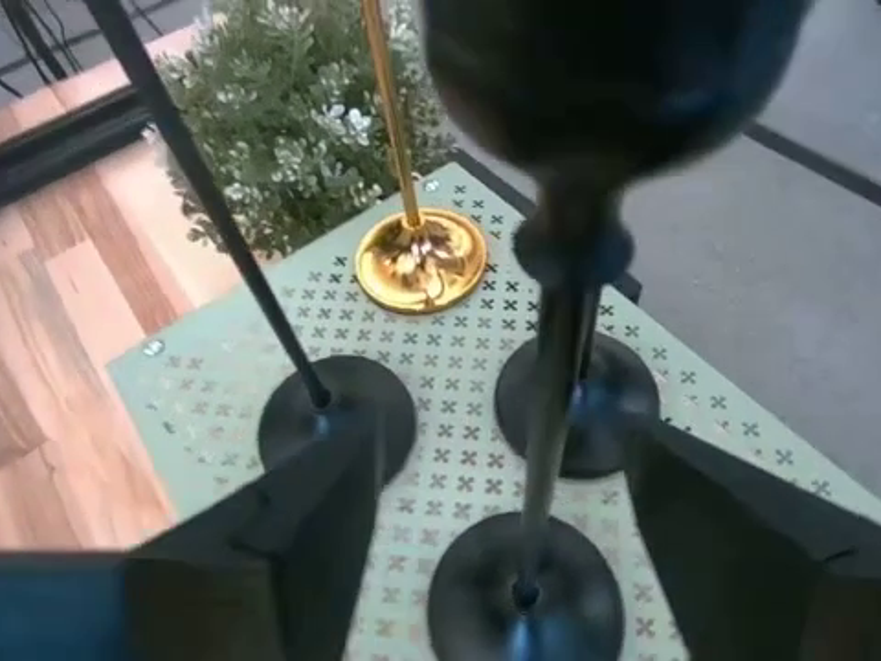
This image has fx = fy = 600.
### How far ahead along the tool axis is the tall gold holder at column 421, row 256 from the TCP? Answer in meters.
0.190

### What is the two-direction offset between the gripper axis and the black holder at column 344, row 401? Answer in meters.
left 0.053 / down 0.056

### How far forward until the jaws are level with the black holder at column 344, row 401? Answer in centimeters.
12.3

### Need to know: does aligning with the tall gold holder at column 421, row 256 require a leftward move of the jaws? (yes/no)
yes

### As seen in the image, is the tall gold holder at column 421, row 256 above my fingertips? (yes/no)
yes

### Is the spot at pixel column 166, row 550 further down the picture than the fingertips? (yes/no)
yes

